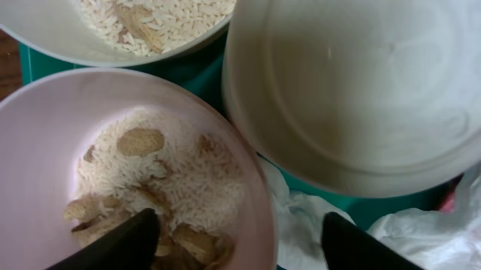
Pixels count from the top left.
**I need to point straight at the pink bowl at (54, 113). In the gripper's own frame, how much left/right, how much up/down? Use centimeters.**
Left: 7.7 centimeters; up: 3.6 centimeters

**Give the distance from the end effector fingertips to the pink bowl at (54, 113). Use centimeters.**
Approx. 8.8 centimeters

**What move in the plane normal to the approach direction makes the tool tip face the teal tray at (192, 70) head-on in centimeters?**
Left: 2.4 centimeters; up: 4.7 centimeters

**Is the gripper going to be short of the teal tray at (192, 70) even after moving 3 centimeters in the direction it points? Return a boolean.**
True

